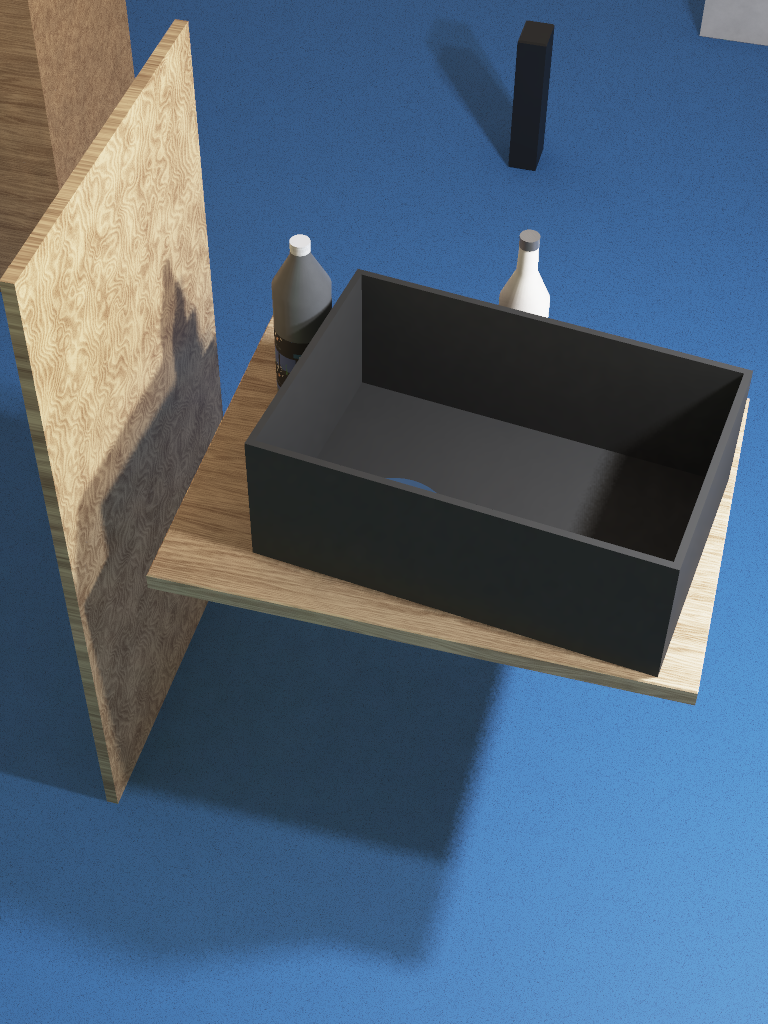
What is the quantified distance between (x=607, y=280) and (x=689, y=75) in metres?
0.893

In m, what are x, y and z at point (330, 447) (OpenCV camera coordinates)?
(-0.081, -0.098, 2.540)

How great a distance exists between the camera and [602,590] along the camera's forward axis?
7.115 feet

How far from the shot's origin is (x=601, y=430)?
251.6cm

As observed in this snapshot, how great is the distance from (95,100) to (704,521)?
190.8cm

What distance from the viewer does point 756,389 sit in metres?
3.546

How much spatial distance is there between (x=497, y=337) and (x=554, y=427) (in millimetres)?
179

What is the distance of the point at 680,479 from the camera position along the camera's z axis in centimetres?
249.8

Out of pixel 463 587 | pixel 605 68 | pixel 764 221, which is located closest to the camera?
pixel 463 587

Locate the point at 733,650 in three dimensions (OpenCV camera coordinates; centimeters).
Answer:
(64.2, 25.4, 306.5)

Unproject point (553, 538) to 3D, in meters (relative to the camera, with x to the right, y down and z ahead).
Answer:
(0.217, 0.034, 2.135)

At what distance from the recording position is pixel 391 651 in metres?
3.058

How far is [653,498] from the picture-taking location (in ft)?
8.107

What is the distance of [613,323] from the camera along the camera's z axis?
3.689 metres

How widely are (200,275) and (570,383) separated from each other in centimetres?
64.7

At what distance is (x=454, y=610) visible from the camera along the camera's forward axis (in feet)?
7.592

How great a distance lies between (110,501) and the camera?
2.493 metres

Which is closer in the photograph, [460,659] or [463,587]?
[463,587]

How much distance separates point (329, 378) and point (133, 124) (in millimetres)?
464

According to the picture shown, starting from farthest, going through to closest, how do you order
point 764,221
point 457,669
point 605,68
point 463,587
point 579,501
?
point 605,68 → point 764,221 → point 457,669 → point 579,501 → point 463,587

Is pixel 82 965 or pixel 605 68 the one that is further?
pixel 605 68

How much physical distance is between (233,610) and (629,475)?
0.929 m

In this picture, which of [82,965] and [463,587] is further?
[82,965]
